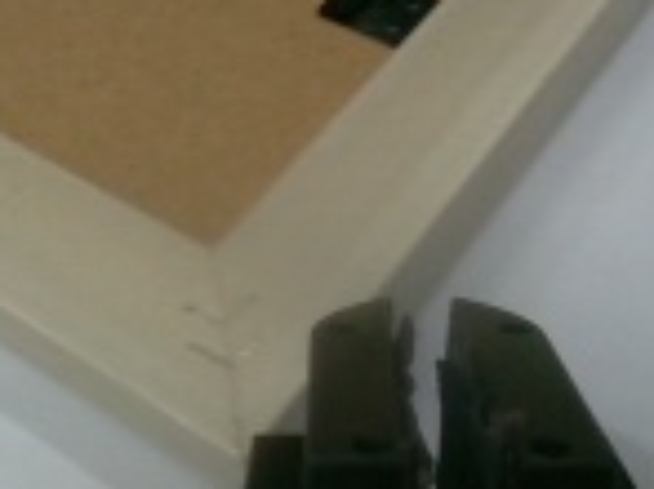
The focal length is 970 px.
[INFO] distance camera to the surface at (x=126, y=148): 6.2 in
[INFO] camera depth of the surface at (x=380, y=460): 2.9 in
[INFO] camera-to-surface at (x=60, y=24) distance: 7.1 in
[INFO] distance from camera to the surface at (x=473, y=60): 5.9 in
